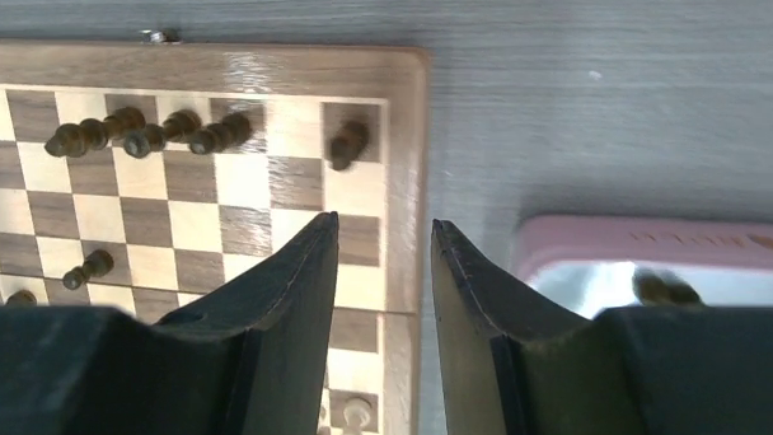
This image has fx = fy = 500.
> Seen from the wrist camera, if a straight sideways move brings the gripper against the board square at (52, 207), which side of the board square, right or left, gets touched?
right
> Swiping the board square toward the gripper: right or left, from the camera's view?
right
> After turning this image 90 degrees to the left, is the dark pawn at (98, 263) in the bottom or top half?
bottom
